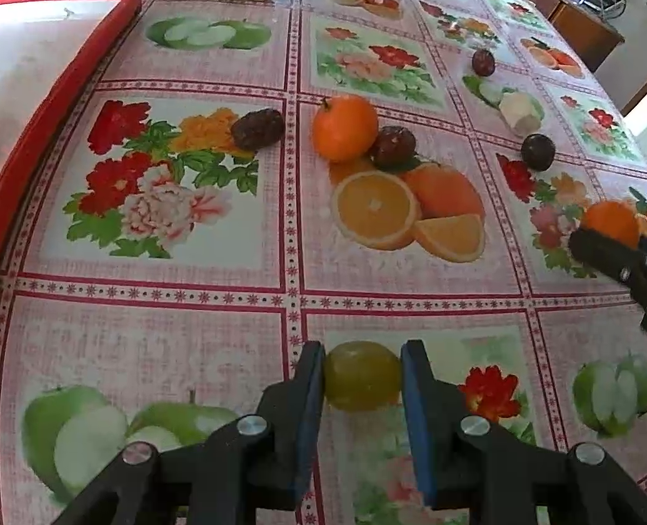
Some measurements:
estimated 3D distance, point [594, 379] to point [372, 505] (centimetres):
14.1
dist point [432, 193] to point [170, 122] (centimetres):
14.2
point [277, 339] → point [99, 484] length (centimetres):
9.0
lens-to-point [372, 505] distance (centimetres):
11.7
